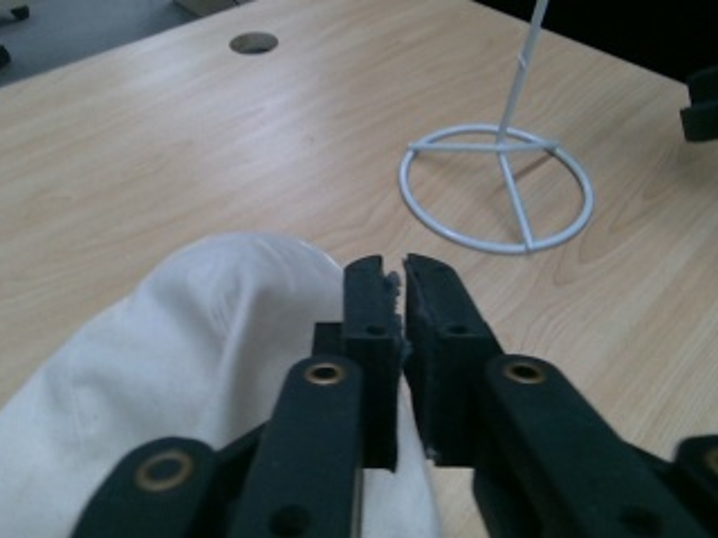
Input: How much is the distance from pixel (x=624, y=364) to pixel (x=449, y=409) in centimeters? Digits only.
Output: 22.8
Input: Relative to the camera, is pixel (x=384, y=131) farther off than pixel (x=281, y=424)?
Output: Yep.
Input: How far from the camera would you say pixel (x=449, y=409) is in centimeters? Digits only.
Output: 8.0
